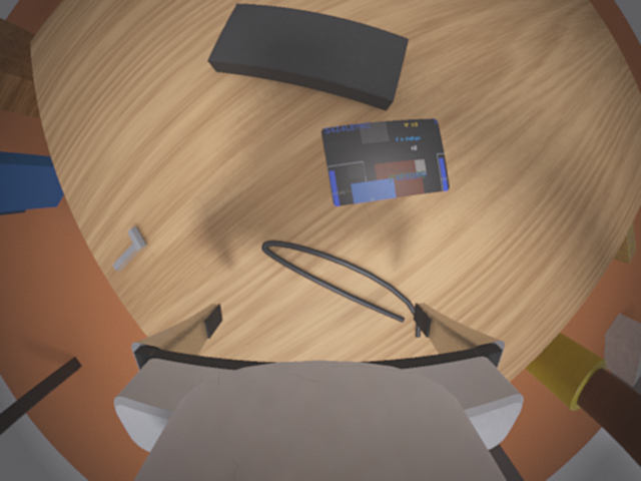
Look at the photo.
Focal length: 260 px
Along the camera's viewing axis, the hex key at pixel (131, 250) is 167 mm out.
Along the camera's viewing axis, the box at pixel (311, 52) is 138 mm out.
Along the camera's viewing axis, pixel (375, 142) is 166 mm out.
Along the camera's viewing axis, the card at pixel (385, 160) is 168 mm out.
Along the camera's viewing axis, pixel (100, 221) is 172 mm out.
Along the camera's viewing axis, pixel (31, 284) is 979 mm out.
